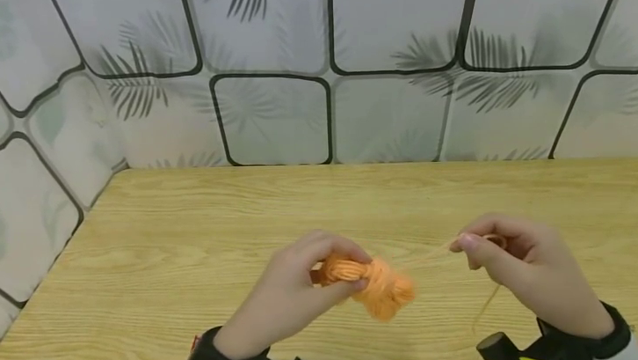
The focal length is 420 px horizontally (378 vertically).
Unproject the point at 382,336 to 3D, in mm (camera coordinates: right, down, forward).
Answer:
(76, 205, 490)

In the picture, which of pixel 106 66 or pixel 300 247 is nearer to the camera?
pixel 300 247

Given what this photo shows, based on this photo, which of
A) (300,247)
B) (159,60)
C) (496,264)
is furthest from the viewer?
(159,60)

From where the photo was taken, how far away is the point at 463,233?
306 mm

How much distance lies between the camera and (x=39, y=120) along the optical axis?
1.964 feet

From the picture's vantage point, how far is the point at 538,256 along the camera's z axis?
28.7 centimetres

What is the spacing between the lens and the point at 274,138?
740 mm

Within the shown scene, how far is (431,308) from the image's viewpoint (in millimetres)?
523

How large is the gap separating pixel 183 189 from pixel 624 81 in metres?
0.743

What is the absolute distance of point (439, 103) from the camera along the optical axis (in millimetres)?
680

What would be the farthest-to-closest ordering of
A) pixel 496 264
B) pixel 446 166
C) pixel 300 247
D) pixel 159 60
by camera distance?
pixel 446 166, pixel 159 60, pixel 300 247, pixel 496 264

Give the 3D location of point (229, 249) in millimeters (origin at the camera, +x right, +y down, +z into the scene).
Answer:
(-128, 112, 609)

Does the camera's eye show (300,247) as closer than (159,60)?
Yes

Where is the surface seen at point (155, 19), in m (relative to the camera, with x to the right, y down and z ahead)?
(-0.225, -0.246, 0.602)

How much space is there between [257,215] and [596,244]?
498mm

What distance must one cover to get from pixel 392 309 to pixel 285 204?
34.3 cm

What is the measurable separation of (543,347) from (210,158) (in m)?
0.618

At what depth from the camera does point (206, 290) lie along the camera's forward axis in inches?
21.92

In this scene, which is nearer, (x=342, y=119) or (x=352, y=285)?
(x=352, y=285)

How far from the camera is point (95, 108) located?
2.364 feet

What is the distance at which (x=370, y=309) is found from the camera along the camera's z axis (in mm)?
367

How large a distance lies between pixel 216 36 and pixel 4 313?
48.7cm

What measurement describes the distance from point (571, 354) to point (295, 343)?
301 mm
